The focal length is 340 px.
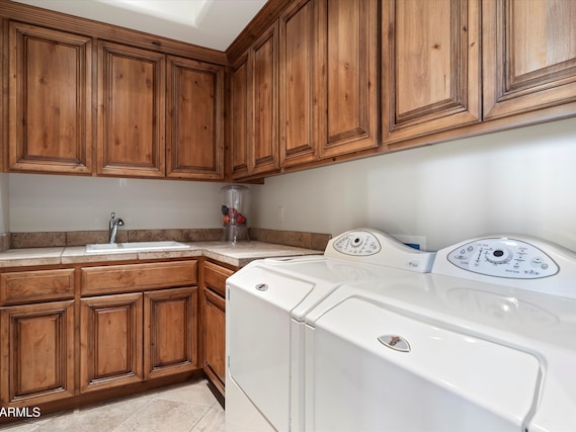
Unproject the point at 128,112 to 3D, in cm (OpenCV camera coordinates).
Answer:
(-112, -72, 238)

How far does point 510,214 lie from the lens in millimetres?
1169

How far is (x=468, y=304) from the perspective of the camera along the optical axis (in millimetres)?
808

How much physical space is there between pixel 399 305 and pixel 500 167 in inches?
29.1

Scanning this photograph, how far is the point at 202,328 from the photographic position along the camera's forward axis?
7.32 ft

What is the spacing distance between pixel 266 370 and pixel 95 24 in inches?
93.8

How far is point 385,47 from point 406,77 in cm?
18

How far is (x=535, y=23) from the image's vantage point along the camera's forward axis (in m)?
0.89

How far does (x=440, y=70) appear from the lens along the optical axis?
112 cm

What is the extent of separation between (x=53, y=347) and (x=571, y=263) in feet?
7.79

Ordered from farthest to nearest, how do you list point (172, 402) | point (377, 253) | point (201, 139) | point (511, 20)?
point (201, 139) > point (172, 402) > point (377, 253) > point (511, 20)

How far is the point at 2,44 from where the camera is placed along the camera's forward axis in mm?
2014

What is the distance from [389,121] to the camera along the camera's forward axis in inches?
51.9

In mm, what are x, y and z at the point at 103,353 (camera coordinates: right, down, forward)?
(-1087, 813, 2005)

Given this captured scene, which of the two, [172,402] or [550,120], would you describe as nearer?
[550,120]

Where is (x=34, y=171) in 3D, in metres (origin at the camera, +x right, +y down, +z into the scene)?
(-1.58, -0.28, 2.12)

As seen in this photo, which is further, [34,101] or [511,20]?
[34,101]

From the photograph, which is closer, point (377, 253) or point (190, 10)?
point (377, 253)

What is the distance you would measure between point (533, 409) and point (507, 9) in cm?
100

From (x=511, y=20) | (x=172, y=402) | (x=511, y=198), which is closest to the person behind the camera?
(x=511, y=20)

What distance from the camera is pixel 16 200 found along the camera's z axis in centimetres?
229

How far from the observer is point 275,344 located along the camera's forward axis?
1.10 meters

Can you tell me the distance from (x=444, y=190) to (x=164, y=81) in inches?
81.9
